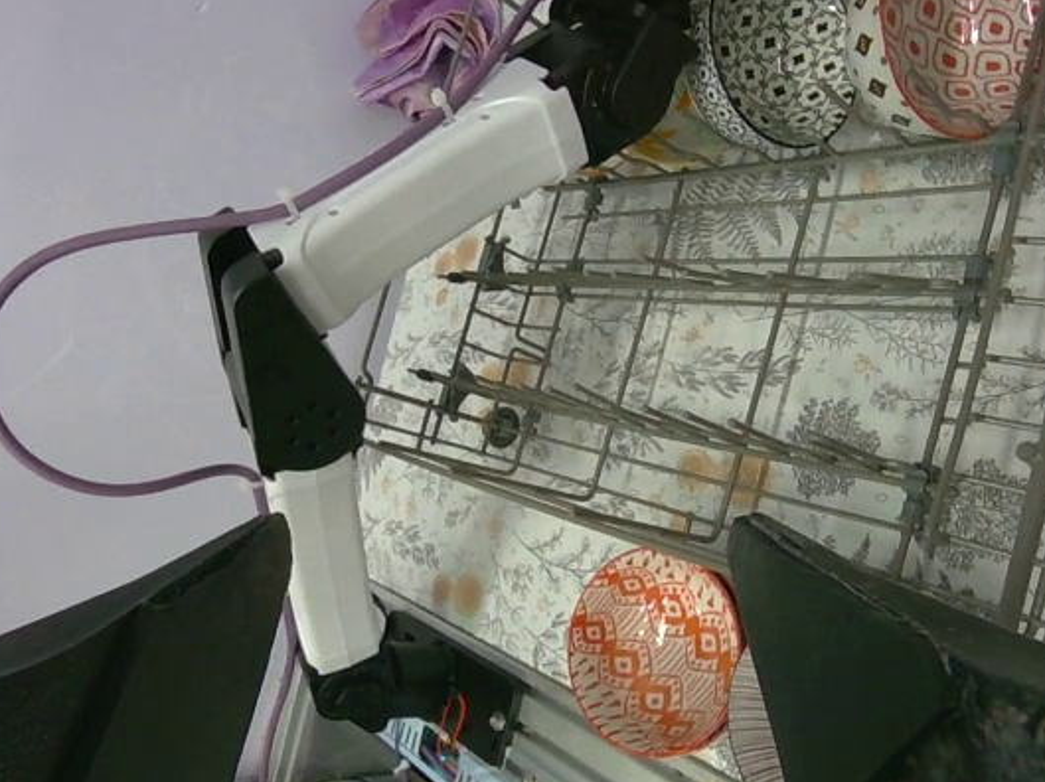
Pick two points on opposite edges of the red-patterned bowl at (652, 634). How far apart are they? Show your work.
True span ≈ 11.3 cm
Opposite edges: (630, 753), (673, 558)
Apparent span = sqrt((673 - 630)^2 + (753 - 558)^2) = 200 px
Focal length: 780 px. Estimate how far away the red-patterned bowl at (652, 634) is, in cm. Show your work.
Depth = focal length * true span / apparent span = 780 * 11.3 / 200 = 44.1 cm
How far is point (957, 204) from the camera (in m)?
0.443
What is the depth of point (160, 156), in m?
0.783
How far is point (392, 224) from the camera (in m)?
0.406
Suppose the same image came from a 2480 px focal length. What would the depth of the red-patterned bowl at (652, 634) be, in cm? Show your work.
Depth = focal length * true span / apparent span = 2480 * 11.3 / 200 = 140.1 cm
